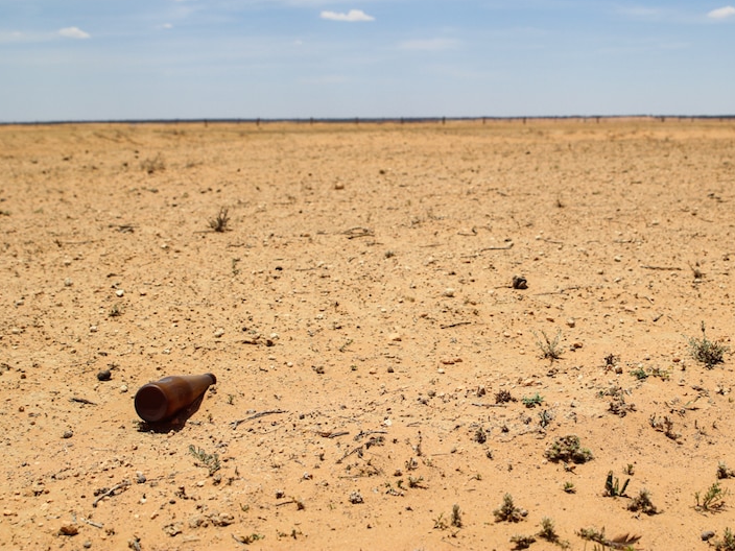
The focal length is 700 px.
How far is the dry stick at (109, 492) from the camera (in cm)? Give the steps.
Edges: (92, 504), (130, 481)
Real span ≈ 25.3 cm
Span in the image = √((130 - 92)² + (504 - 481)²) = 44 px
Depth = focal length · real span / span in the image = 700 · 25.3 / 44 = 402.5 cm
